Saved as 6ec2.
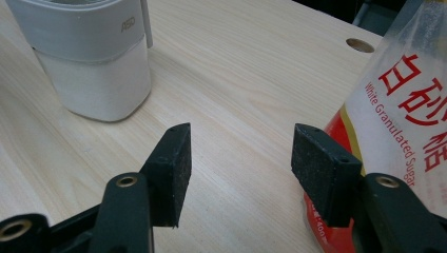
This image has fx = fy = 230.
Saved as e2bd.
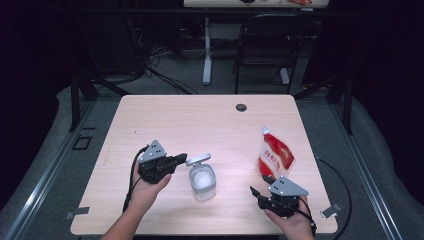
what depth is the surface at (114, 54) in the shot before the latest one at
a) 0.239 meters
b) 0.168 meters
b
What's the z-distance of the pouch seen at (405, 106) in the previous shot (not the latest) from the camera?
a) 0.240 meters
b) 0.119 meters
b
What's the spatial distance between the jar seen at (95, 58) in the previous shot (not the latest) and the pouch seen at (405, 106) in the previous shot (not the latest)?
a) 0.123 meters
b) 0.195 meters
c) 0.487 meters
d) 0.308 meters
b
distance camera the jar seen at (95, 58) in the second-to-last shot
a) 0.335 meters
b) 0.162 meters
b
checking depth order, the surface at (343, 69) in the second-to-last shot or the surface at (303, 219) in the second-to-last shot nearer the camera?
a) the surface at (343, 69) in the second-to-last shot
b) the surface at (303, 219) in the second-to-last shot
b
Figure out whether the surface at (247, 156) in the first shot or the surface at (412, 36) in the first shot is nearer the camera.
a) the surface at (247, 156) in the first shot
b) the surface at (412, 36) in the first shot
b
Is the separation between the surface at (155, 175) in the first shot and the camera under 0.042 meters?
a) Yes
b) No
b
